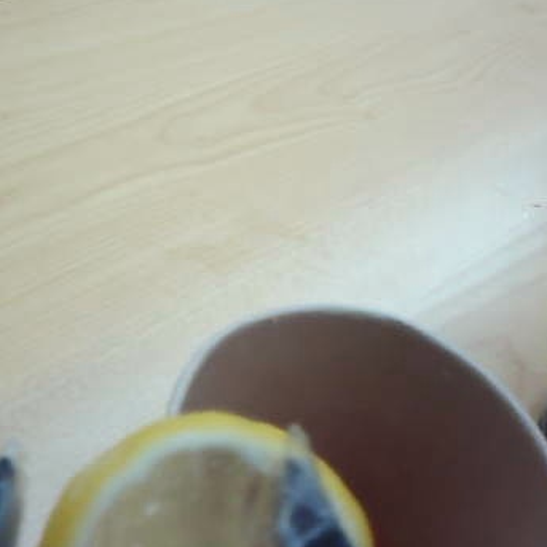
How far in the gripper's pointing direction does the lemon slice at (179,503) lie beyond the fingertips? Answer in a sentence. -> Depth-wise, along the approach, the lemon slice at (179,503) lies in front of the fingers by 0.8 centimetres.
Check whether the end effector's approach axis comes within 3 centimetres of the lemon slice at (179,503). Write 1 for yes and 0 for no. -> 1
